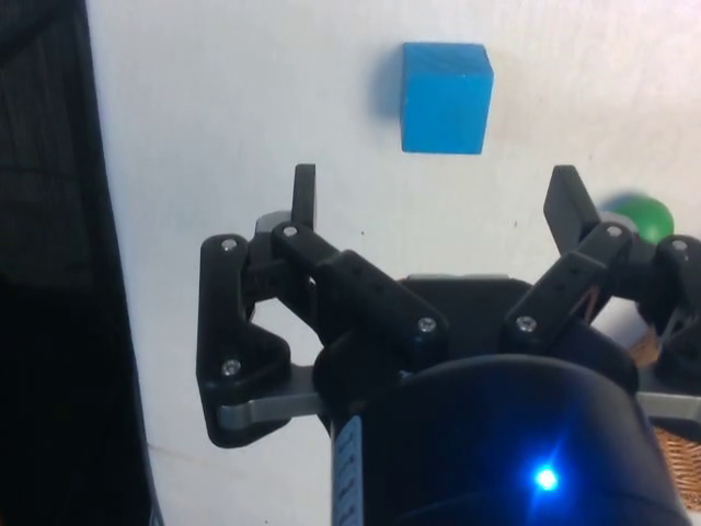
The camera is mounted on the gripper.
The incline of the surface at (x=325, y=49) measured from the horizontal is 0 deg.
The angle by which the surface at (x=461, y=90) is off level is 3 deg.
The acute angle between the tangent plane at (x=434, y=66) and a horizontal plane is 90 deg.
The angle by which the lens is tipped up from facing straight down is 38 deg.
